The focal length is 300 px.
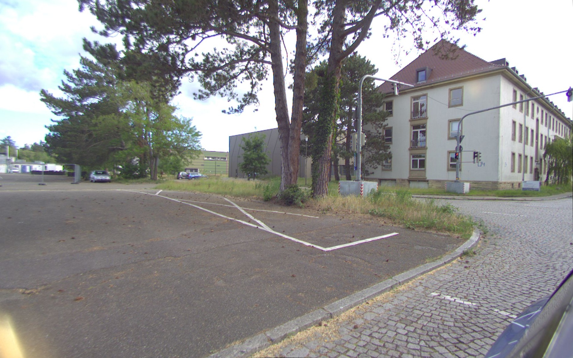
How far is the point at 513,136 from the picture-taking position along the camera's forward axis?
32407 millimetres

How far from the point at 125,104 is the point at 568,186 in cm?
5288

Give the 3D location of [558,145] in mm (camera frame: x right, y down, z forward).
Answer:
(37382, -3922, 40117)

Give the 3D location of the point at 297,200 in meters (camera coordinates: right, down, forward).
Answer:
(0.61, 0.92, 11.64)

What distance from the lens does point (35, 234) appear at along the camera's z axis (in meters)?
5.97

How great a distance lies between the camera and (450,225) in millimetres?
7494

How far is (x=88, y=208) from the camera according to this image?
9.09 meters

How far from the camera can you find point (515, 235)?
7631 mm

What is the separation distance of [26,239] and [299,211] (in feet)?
22.9

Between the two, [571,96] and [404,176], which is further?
[404,176]

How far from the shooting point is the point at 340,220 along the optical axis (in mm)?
8519

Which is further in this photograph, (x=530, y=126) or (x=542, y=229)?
(x=530, y=126)

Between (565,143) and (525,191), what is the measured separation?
22.7 m

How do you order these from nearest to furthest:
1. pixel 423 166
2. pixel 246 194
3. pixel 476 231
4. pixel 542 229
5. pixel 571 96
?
pixel 476 231 < pixel 542 229 < pixel 246 194 < pixel 571 96 < pixel 423 166

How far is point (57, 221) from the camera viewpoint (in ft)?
23.6

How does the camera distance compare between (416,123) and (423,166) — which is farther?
(423,166)

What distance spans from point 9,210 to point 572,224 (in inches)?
662

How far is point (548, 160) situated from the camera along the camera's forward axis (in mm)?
44897

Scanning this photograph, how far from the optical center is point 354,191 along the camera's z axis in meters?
12.8

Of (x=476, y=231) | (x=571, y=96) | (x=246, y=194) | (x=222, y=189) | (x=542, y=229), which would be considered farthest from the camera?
(x=571, y=96)

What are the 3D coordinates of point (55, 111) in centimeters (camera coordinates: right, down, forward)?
(-2986, -807, 3899)

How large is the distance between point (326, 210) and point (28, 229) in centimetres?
803

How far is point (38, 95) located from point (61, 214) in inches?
1504
